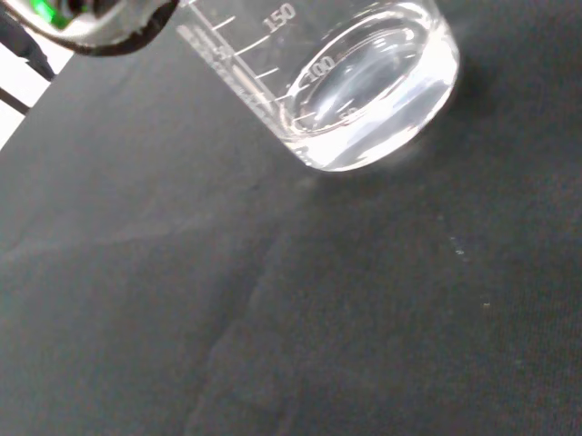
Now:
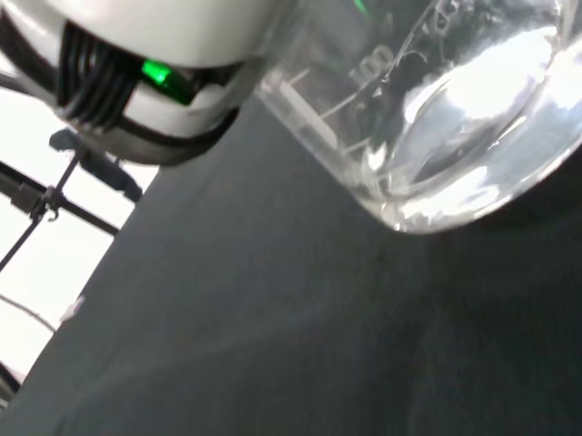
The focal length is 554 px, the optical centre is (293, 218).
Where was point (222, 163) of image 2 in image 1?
[142, 66]
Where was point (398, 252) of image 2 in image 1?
[269, 185]
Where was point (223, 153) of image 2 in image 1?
[143, 55]
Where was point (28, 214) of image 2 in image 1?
out of view
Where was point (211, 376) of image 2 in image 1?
[115, 258]
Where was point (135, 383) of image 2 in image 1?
[47, 257]
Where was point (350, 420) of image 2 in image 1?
[214, 297]
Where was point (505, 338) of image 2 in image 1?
[316, 253]
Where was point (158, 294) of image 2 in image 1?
[71, 183]
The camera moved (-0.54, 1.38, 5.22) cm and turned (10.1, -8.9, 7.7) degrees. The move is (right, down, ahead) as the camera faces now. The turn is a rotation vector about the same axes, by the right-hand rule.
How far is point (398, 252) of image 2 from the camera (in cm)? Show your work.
Same point in image 1: (269, 185)
Lens distortion: small
Corrected for the turn = (269, 185) rotated by (-10.1, 8.9, -7.7) degrees = (358, 281)
Parallax in x = 358 - 398 = -40 px
Pixels from centre = 358 - 293 = 65 px
Depth = (focal length * move right - pixels from centre * move ahead) / parallax = (554 * (-0.54) - 65 * 5.22) / (-40) = (-299.16 - 339.3) / (-40) = -638.46 / (-40) = 16.0 cm
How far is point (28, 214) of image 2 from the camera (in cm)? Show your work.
Same point in image 1: out of view, so can't triangulate
Depth by eye: about 75.1 cm
